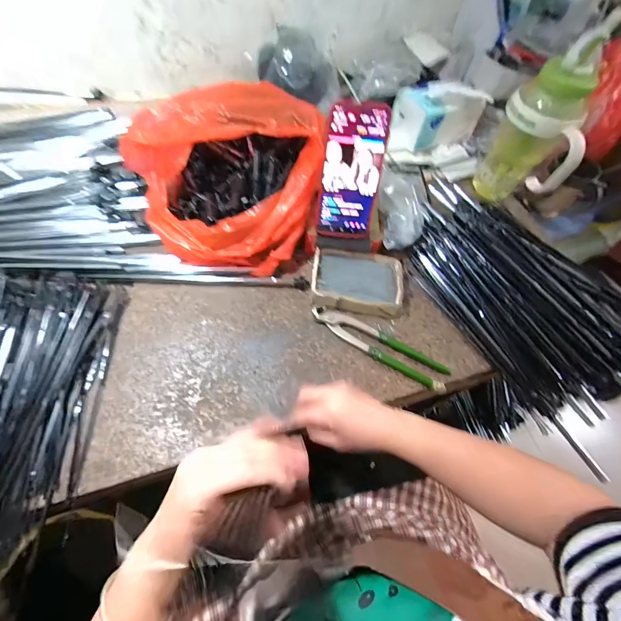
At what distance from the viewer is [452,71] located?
2.235 feet

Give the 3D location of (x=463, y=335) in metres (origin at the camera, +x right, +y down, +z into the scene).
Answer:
(0.224, 0.036, 0.487)

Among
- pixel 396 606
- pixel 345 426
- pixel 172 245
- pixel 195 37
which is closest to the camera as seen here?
pixel 396 606

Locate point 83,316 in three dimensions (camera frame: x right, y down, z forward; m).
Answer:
(-0.289, 0.007, 0.401)

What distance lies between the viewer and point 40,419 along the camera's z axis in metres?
0.356

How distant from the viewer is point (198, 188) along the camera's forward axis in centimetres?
51.4

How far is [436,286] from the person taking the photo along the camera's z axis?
0.513 meters

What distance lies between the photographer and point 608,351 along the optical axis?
0.435 meters

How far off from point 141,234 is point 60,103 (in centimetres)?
33.4

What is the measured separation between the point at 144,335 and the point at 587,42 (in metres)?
0.701

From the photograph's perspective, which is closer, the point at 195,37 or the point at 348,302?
the point at 348,302

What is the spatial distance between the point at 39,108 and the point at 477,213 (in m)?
0.791

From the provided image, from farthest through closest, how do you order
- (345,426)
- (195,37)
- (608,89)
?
(608,89), (195,37), (345,426)

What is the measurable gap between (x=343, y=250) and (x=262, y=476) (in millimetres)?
351

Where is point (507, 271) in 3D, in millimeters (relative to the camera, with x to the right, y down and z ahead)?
(285, -58, 484)

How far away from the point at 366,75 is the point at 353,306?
45.7 cm

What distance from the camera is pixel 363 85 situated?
611 mm

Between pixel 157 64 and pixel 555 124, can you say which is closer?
pixel 555 124

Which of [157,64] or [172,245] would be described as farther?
[157,64]

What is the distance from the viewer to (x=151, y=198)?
453mm

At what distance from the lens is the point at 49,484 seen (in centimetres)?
34.1

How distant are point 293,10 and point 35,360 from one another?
27.85 inches

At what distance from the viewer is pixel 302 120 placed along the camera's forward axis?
479 mm
